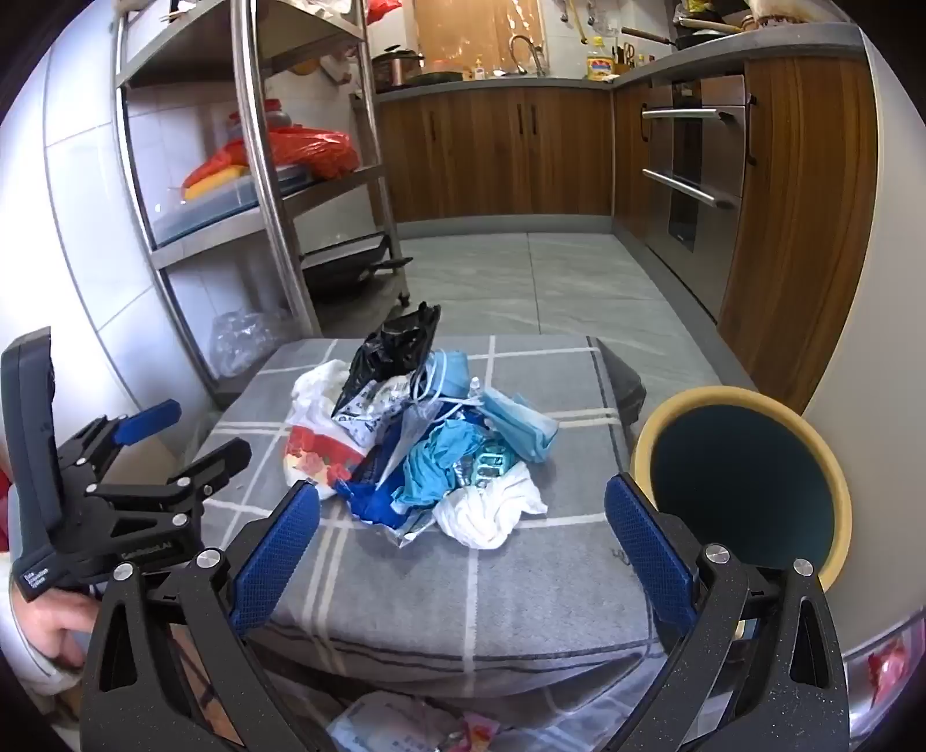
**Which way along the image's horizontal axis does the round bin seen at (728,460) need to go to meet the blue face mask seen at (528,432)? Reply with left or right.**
Left

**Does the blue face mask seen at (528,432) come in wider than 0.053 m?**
No

